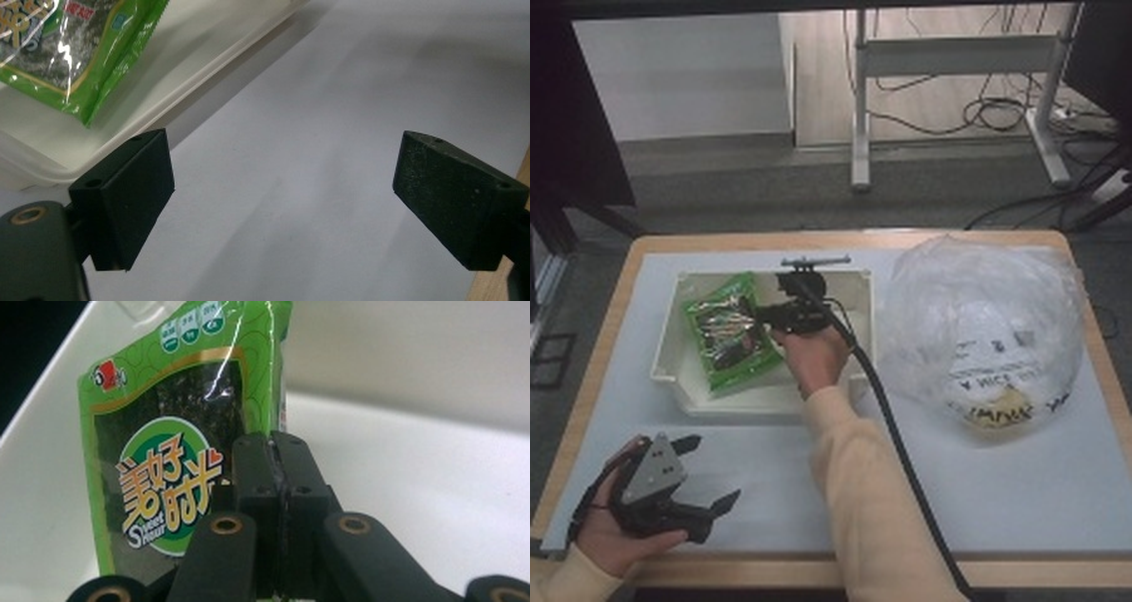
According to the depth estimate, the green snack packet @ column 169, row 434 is 13.6 centimetres from the camera.
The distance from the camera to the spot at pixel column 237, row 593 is 5.6 centimetres.
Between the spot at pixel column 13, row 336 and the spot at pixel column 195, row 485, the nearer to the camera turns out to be the spot at pixel column 195, row 485.
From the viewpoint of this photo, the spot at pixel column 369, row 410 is 17.9 centimetres away.
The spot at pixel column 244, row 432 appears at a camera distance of 12.2 centimetres.
